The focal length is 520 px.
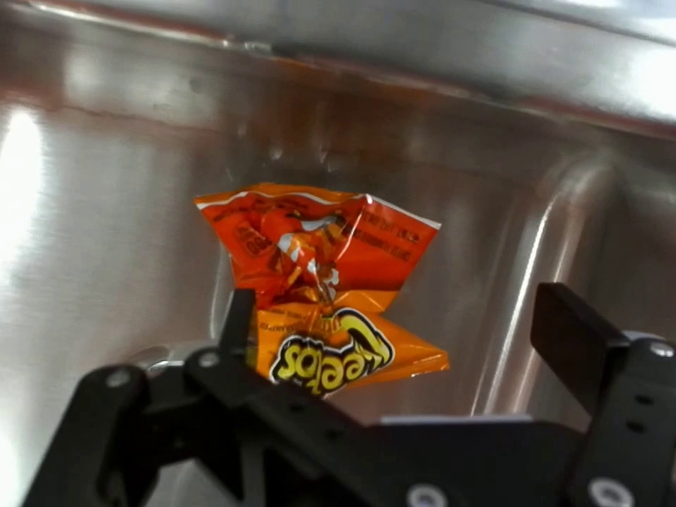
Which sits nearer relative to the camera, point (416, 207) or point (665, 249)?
point (665, 249)

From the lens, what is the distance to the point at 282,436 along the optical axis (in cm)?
8.5

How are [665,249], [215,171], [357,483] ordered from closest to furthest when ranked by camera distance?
1. [357,483]
2. [665,249]
3. [215,171]

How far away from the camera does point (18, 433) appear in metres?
0.281

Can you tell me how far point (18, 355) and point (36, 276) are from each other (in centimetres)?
4.7

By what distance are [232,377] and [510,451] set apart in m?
0.055

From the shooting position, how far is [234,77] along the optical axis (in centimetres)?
24.9

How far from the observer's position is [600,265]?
24.9cm

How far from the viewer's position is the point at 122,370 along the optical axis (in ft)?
0.348

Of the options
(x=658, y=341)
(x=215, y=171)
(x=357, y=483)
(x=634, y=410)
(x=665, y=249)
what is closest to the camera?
(x=357, y=483)

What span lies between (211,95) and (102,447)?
0.658 feet

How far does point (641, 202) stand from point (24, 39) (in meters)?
0.287

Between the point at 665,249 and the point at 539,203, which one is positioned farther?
the point at 539,203

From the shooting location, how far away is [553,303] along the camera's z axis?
0.153 metres

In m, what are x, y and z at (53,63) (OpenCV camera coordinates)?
(-0.137, -0.091, 0.239)

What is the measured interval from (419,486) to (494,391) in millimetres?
229

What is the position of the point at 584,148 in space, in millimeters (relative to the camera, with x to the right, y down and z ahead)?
(110, -47, 241)

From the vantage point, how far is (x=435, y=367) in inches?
9.61

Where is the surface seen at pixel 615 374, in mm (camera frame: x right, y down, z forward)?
(54, 24, 105)

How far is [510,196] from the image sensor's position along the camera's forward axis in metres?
0.266

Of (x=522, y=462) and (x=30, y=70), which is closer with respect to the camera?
(x=522, y=462)

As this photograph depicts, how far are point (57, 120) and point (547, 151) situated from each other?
239 mm

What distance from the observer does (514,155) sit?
260mm
